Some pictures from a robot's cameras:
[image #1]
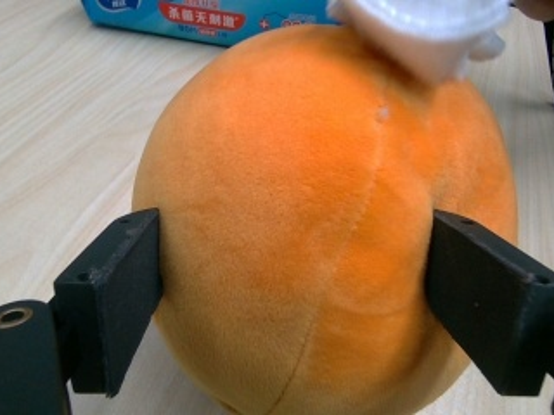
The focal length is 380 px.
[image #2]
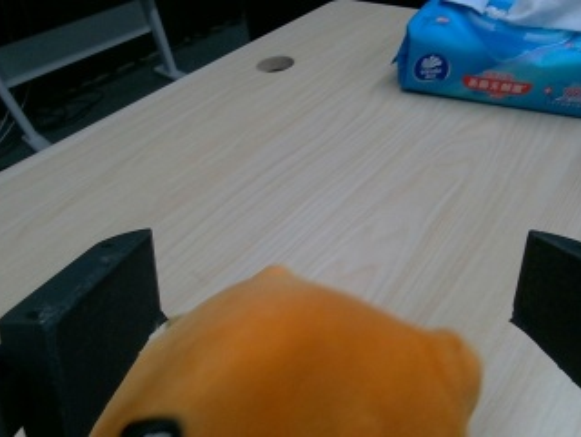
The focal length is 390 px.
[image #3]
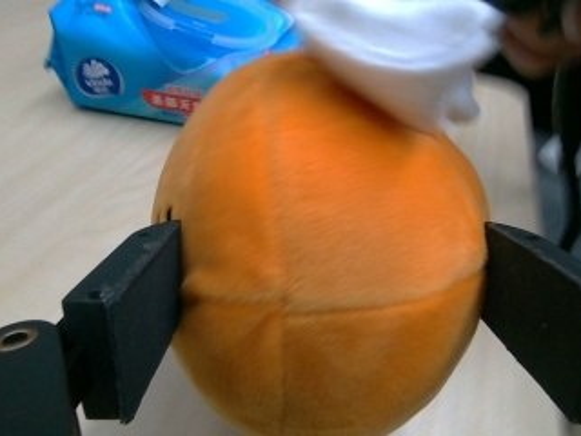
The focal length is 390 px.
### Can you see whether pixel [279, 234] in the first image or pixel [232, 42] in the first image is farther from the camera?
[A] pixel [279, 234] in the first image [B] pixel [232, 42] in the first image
[B] pixel [232, 42] in the first image

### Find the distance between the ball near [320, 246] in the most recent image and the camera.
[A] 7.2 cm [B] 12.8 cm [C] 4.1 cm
[A] 7.2 cm

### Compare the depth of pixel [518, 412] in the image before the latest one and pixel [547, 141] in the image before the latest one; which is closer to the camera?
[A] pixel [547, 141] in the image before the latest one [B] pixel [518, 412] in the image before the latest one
[B] pixel [518, 412] in the image before the latest one

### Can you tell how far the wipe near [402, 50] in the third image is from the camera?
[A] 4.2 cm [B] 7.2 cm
[B] 7.2 cm

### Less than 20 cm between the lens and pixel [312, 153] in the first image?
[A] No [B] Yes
[B] Yes

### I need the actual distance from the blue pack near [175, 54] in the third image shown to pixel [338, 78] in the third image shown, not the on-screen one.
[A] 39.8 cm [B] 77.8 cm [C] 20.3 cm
[C] 20.3 cm

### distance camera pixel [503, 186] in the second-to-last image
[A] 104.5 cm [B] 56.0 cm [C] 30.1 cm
[C] 30.1 cm

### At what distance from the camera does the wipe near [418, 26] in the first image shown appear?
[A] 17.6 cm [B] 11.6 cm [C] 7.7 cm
[C] 7.7 cm

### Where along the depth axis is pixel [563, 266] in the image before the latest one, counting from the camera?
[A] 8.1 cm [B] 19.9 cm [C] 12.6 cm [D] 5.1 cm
[A] 8.1 cm

